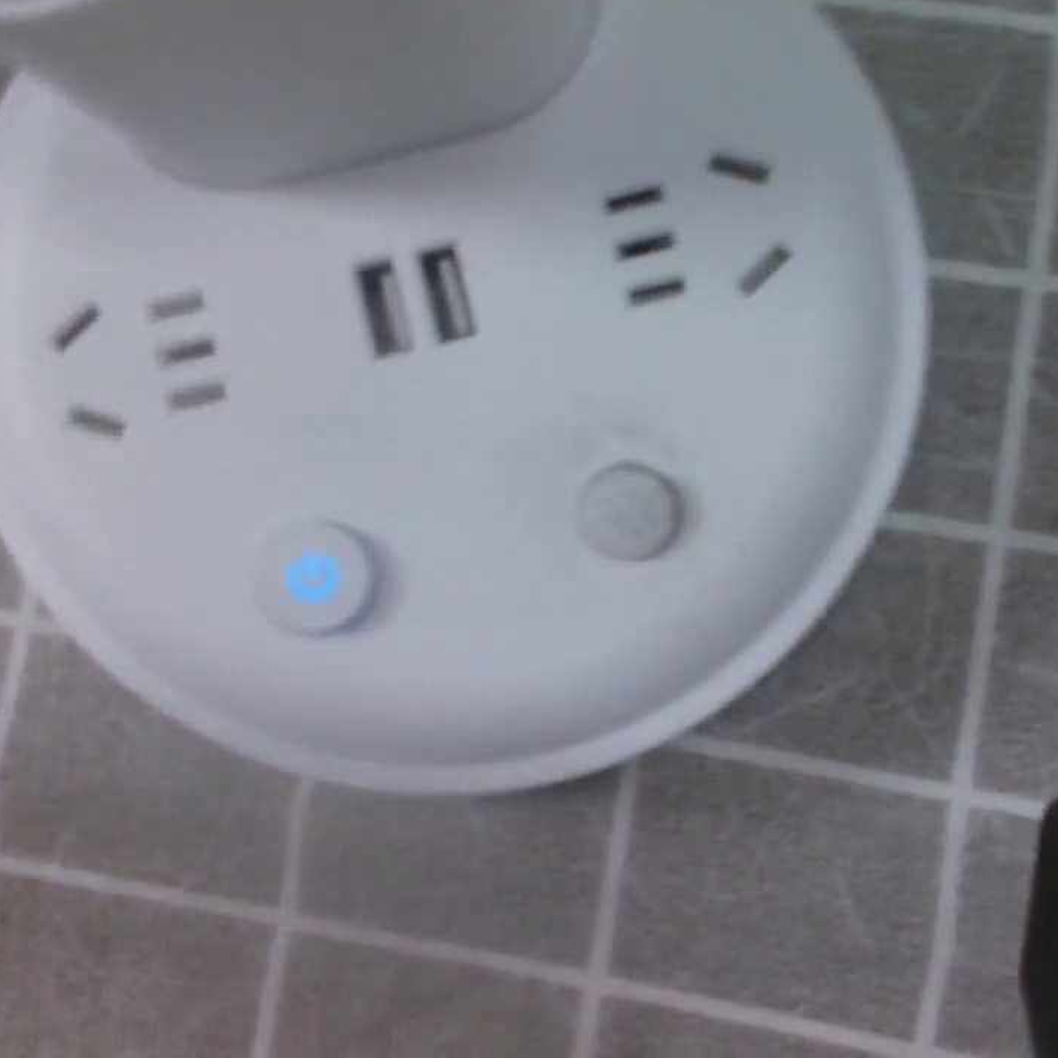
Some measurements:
Prompt: Is the blue-lit button @ (315, 580) to the right of the plain grey button @ (628, 508) or to the left of it, in the image?
Response: left

Prompt: Does the plain grey button @ (628, 508) span more than 0.025 m in width?
Response: no

